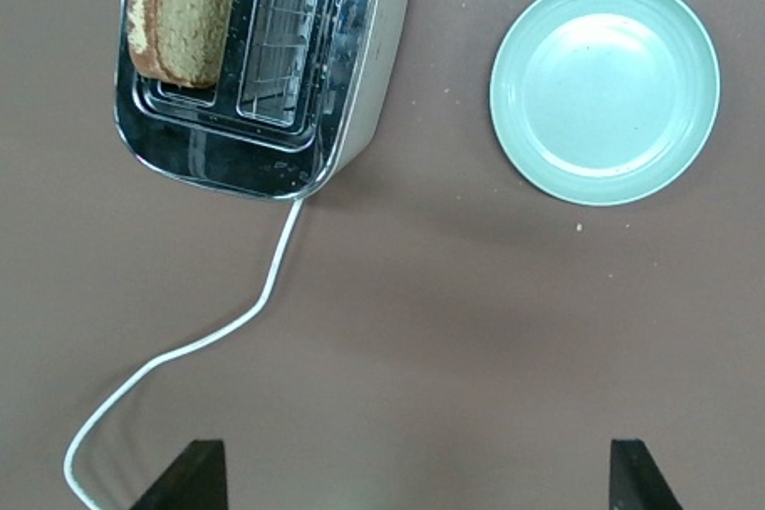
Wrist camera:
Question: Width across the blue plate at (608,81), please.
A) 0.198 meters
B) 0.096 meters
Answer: A

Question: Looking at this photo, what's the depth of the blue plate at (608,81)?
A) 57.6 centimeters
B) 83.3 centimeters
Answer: A

